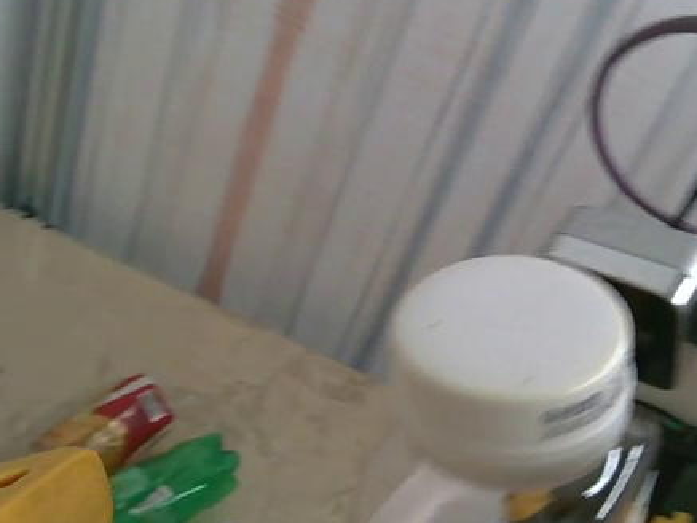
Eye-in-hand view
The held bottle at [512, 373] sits 9 cm from the camera.
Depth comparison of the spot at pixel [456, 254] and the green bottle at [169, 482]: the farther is the spot at pixel [456, 254].
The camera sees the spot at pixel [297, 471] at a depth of 60 cm.
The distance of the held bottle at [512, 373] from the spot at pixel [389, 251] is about 67 cm.
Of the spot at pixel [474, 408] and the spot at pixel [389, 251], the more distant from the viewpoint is the spot at pixel [389, 251].
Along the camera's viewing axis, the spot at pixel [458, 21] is 64 cm out.
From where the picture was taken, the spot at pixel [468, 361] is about 9 cm away.
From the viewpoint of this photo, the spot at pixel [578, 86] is 63 cm away.
